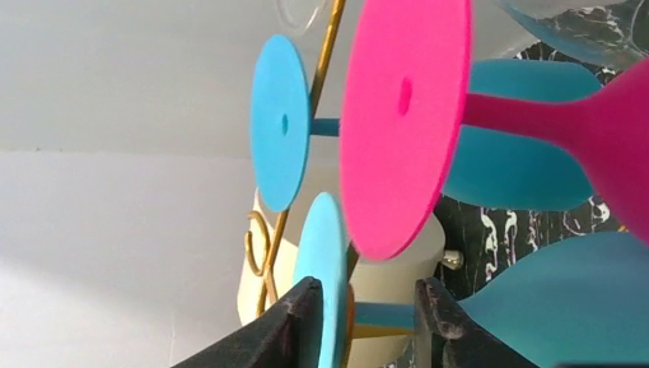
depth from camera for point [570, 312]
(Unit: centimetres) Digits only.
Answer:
16.8
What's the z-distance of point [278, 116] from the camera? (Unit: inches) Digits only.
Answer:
9.8
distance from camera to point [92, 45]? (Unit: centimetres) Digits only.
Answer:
62.1
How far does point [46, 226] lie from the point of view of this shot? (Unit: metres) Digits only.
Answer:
0.885
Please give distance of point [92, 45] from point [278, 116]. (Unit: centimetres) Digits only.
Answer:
44.9
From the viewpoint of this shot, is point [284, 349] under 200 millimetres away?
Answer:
Yep
